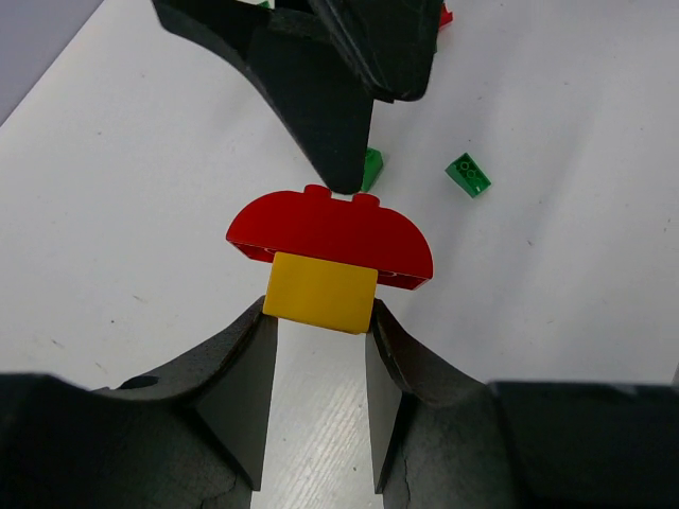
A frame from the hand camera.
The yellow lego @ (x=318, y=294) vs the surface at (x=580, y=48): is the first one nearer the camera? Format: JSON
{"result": true}
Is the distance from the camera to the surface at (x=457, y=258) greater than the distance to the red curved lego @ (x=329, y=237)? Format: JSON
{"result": true}
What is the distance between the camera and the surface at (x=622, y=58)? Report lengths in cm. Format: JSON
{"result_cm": 33.6}
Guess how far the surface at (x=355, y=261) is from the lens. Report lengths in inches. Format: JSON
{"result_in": 4.8}
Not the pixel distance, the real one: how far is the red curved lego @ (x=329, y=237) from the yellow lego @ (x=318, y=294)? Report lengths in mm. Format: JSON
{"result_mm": 17}
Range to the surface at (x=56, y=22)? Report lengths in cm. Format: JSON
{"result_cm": 50.7}
